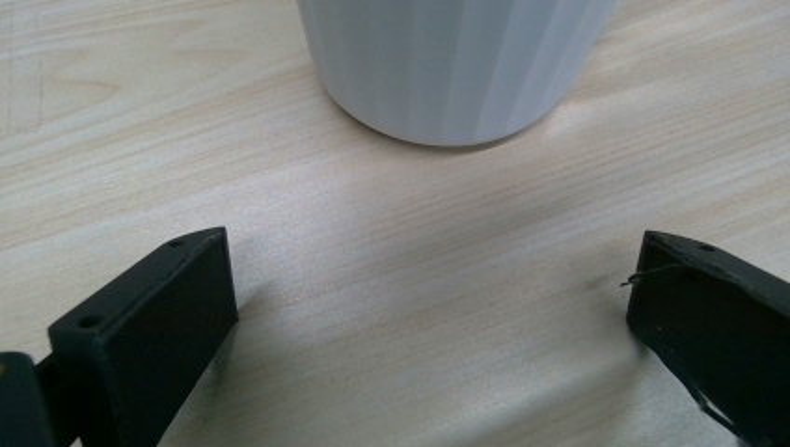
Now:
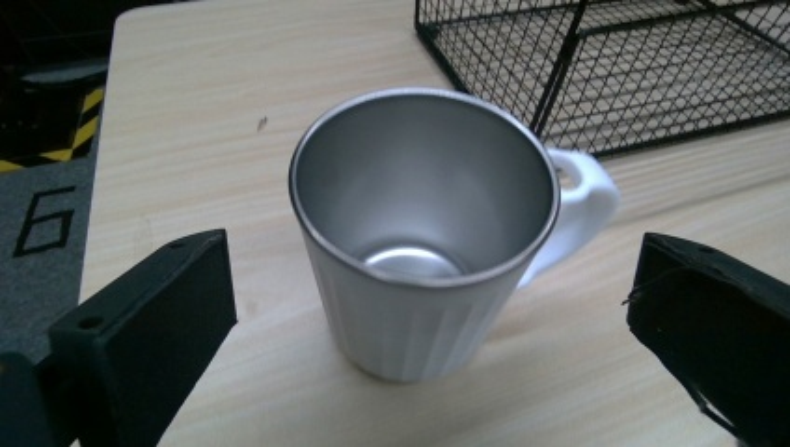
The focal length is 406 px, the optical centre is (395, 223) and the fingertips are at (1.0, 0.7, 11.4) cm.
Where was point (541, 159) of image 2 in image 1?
out of view
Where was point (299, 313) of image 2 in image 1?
[276, 71]
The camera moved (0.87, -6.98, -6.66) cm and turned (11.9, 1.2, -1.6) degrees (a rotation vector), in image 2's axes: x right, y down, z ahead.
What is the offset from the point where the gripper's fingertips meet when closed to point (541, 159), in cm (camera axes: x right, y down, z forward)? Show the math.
Match in image 1: out of view, so can't triangulate
Depth by eye ≈ 14.4 cm
Right of the camera = (x − centre x) × depth / focal length = (541 − 395) × 14.4 / 406 = 5.2 cm
Down from the camera = (y − centre y) × depth / focal length = (159 − 223) × 14.4 / 406 = -2.3 cm
Offset = (right, down, depth) − fingertips = (5.2, -2.3, 14.4) − (1.0, 0.7, 11.4) = (4.2, -3.0, 3.0) cm
Between the fingers? no
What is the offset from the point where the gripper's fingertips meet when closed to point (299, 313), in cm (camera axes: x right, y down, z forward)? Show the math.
Match in image 1: (276, 71)
Lens distortion: small
Without the rotation = (276, 71) rotated by (-11.9, -1.2, 1.6) degrees = (276, 158)
Parallax in y = 158 − 313 = -155 px
Pixels from centre = 158 − 223 = -65 px
Depth = (focal length × move down − pixels from centre × move ahead) / parallax = (406 × (-6.98) − (-65) × (-6.66)) / (-155) = (-2833.88 − 432.9) / (-155) = -3266.78 / (-155) = 21.1 cm
Right of the camera = (x − centre x) × depth / focal length = (299 − 395) × 21.1 / 406 = -5.0 cm
Down from the camera = (y − centre y) × depth / focal length = (313 − 223) × 21.1 / 406 = 4.7 cm
Offset = (right, down, depth) − fingertips = (-5.0, 4.7, 21.1) − (1.0, 0.7, 11.4) = (-6.0, 4.0, 9.7) cm
Between the fingers? no
